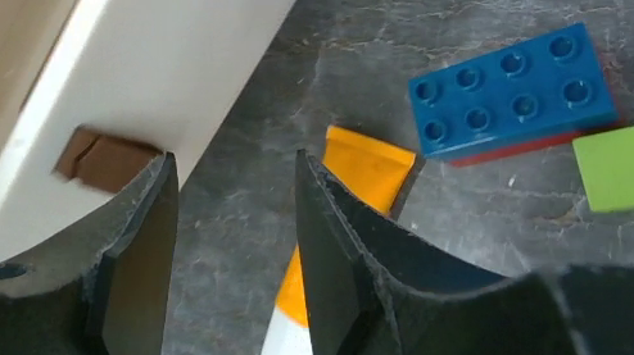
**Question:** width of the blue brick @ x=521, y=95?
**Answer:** Approximately 3.3 centimeters.

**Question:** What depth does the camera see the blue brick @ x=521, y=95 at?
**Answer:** Depth: 18.7 centimeters.

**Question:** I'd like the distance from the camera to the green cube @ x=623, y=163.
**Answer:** The green cube @ x=623, y=163 sits about 17.9 centimeters away.

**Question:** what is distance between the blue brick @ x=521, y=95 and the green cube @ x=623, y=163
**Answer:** Around 3.7 centimeters.

